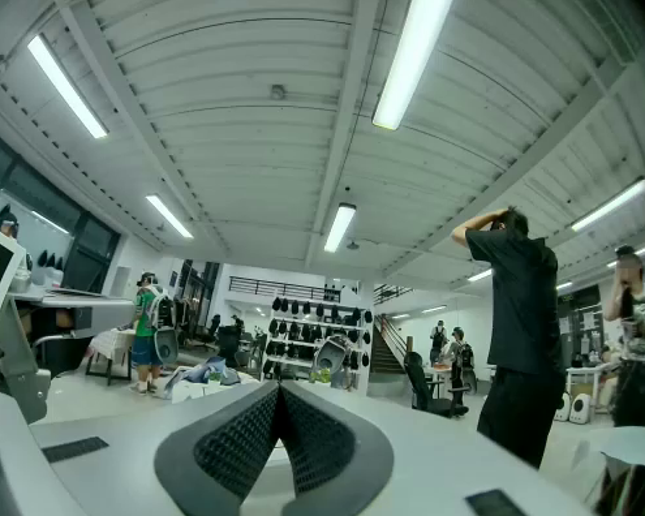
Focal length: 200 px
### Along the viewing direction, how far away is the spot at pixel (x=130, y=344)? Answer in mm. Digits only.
1666

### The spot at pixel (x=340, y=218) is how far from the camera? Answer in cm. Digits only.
241.3

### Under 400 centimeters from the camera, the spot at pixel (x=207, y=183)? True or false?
True

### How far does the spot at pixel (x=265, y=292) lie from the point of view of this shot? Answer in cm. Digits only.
569.5

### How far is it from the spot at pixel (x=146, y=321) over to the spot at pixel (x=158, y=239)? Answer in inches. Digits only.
121.2

